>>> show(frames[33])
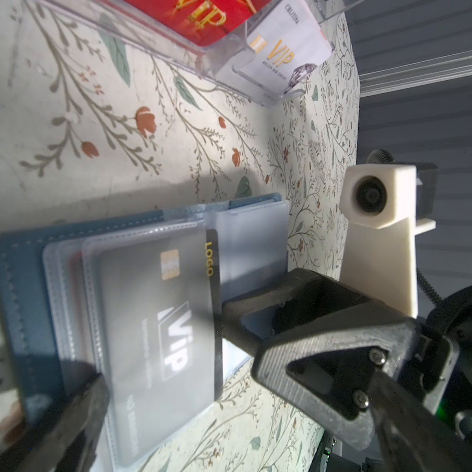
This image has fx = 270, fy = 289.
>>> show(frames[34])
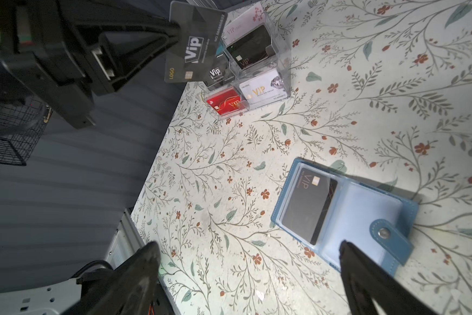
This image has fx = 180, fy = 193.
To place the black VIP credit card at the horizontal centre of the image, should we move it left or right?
Left

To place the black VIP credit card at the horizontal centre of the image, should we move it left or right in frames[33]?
Right

